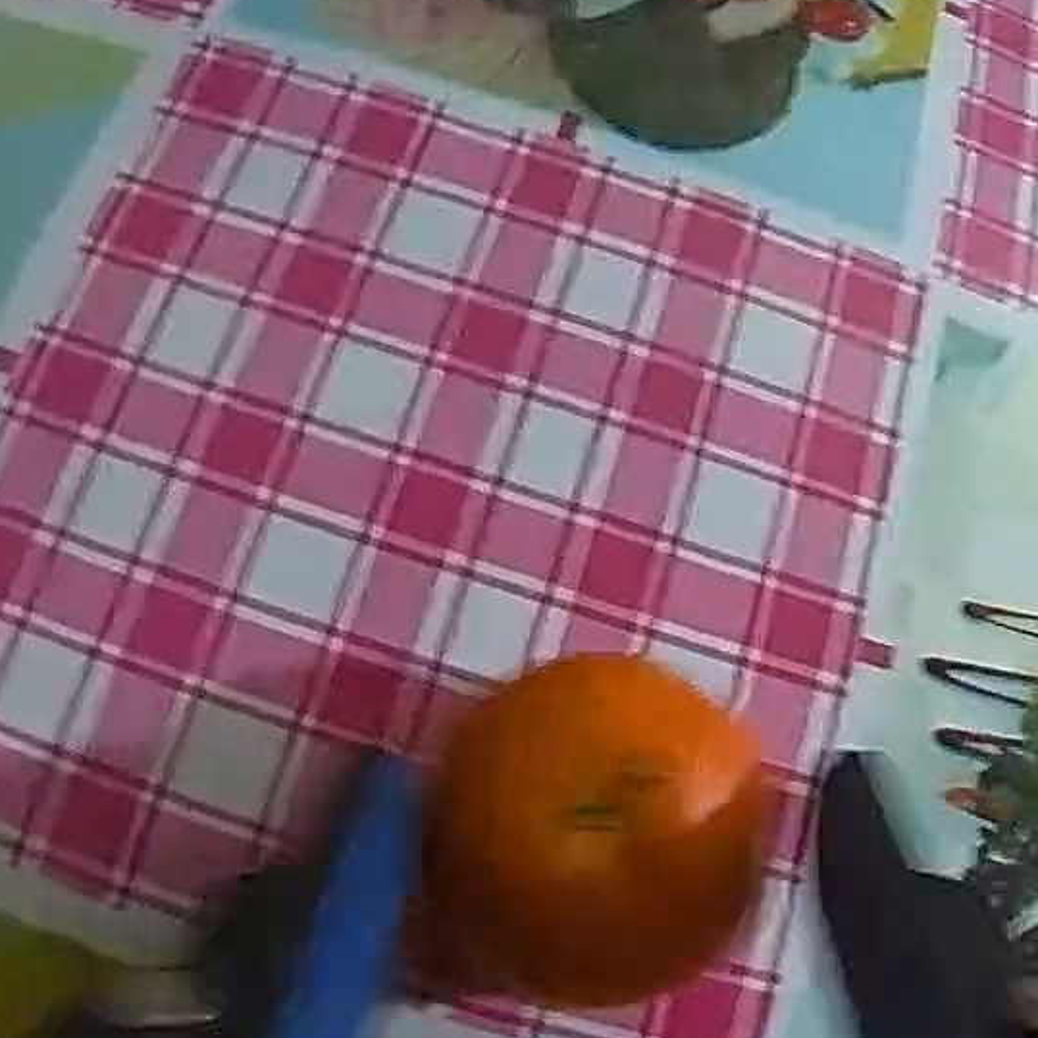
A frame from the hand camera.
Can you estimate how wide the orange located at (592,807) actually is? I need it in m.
That'd be about 0.033 metres.

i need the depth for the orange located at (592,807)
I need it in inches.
Looks like 4.2 inches.

